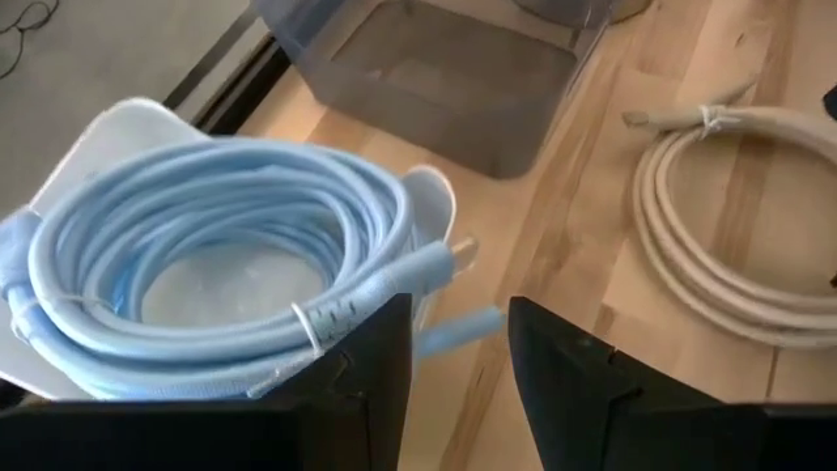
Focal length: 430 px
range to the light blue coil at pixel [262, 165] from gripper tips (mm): 139
